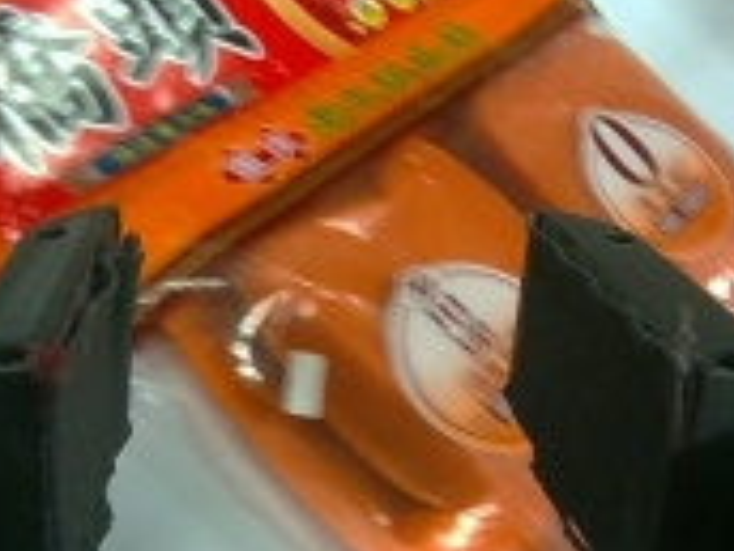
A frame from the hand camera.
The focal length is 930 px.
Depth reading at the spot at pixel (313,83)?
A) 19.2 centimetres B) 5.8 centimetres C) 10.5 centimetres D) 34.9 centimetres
A
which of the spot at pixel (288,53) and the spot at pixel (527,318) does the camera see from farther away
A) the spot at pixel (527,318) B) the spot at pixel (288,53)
B
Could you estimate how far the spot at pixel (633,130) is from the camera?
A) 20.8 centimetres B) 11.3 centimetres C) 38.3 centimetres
A
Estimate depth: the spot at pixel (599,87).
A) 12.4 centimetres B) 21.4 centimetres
B
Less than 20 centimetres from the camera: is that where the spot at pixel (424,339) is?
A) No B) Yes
B
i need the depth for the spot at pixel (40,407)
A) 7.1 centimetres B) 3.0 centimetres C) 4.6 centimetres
A
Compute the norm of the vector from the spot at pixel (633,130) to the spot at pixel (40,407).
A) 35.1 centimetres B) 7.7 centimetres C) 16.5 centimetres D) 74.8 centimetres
C
